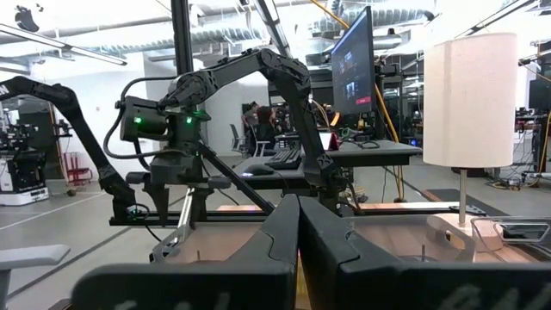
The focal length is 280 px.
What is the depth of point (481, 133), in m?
0.514
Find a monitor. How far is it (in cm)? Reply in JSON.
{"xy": [353, 50], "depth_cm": 116.2}
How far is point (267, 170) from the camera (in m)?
1.146
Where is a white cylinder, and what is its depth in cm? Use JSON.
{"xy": [471, 64], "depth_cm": 50.1}
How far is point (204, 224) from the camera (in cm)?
78.8
